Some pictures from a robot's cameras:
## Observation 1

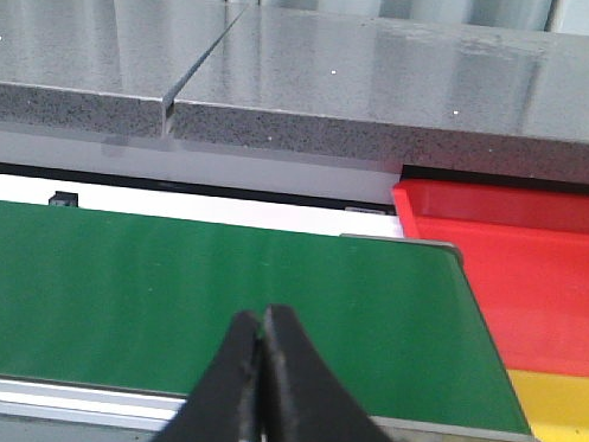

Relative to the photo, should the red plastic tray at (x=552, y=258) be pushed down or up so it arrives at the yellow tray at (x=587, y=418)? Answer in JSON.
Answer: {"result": "down"}
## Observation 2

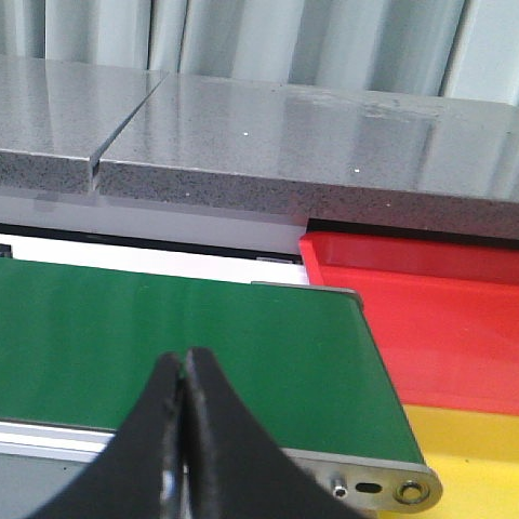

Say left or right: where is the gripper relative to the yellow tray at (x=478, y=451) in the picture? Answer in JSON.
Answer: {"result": "left"}
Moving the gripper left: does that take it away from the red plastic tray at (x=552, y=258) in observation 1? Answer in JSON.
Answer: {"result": true}
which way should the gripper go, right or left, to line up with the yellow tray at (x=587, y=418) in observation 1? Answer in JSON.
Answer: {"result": "right"}
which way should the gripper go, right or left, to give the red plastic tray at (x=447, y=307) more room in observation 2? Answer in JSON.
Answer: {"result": "left"}
